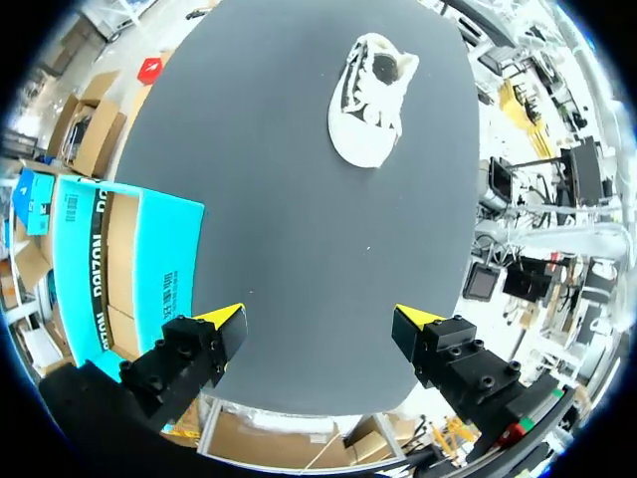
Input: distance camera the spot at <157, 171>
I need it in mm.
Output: Roughly 253 millimeters from the viewpoint.
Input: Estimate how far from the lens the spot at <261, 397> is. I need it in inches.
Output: Somewhere near 11.8 inches.
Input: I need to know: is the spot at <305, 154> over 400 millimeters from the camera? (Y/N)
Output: N.
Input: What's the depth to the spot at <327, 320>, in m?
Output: Roughly 0.305 meters from the viewpoint.
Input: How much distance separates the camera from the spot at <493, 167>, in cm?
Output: Depth: 81.6 centimeters.
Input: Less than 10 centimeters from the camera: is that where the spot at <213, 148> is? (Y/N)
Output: N.
